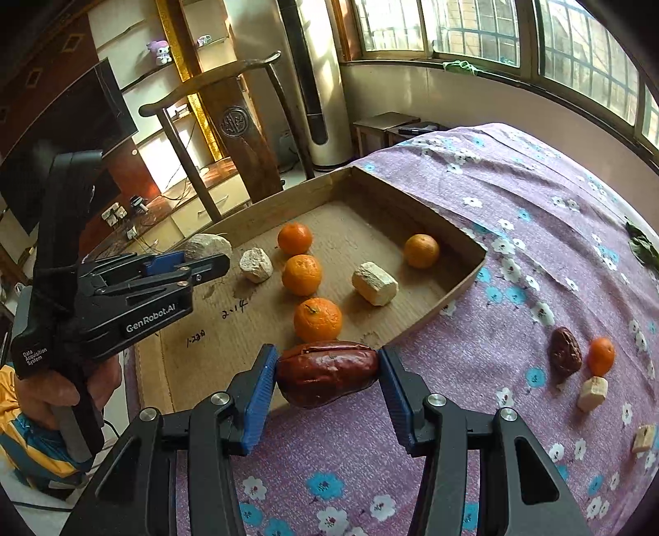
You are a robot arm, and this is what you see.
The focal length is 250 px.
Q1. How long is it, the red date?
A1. That's around 4.6 cm.

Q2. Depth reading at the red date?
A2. About 10.0 cm.

